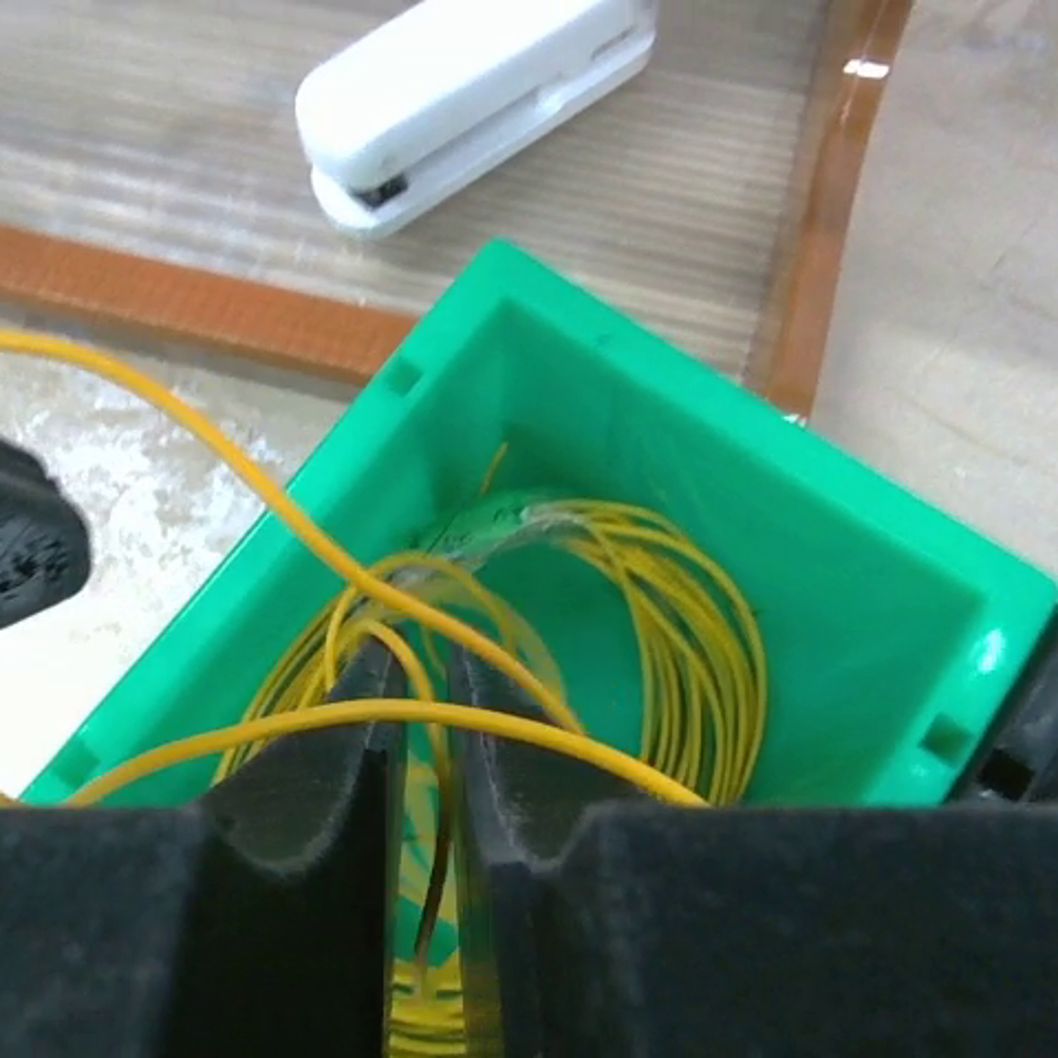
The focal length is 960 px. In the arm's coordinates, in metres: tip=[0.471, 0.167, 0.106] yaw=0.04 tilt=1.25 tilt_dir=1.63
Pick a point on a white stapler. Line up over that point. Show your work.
White stapler: pixel (455, 87)
Going straight down, the gripper lands at: (461, 736)
Error right in the image ≈ 0.004 m
Error up in the image ≈ 0.143 m
Image right, in the arm's axes = (cos(yaw), sin(yaw)) = (cos(0.04), sin(0.04)) = (0.999, 0.040)
Image up, in the arm's axes = (-sin(yaw), cos(yaw)) = (-0.040, 0.999)
Move = error right × image right + error up × image up = 0.004 × (0.999, 0.040) + 0.143 × (-0.040, 0.999) = (-0.002, 0.143) m
Goal = tip + move = (0.471, 0.167) + (-0.002, 0.143) = (0.469, 0.310) m
Distance to move = √((-0.002)² + 0.143²) = 0.143 m
Lined up to begin with (within 0.02 m)? 0.143 ≥ 0.02, so no
